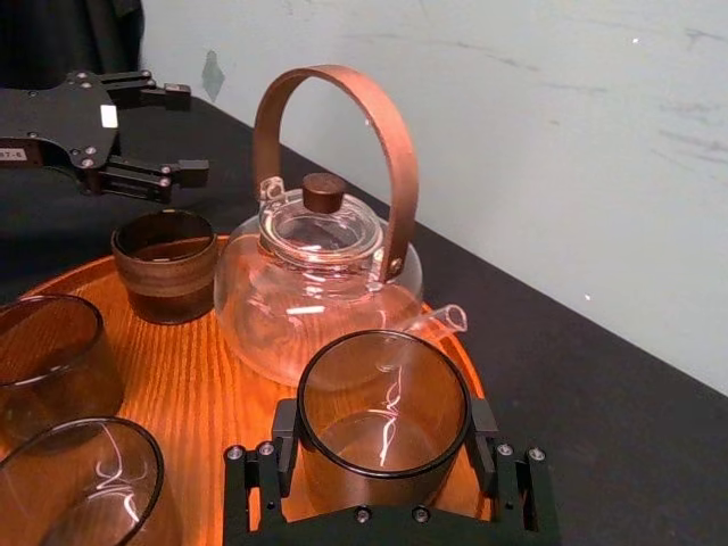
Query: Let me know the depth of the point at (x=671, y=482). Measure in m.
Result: 0.272 metres
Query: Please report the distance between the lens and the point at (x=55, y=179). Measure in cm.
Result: 49.0 centimetres
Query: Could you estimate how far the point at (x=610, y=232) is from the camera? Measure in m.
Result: 0.363 metres
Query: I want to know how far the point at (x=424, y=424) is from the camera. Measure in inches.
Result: 7.8 inches
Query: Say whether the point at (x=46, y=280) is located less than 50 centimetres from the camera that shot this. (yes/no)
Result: yes
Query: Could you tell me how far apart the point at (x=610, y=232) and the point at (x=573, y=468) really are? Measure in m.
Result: 0.192 metres
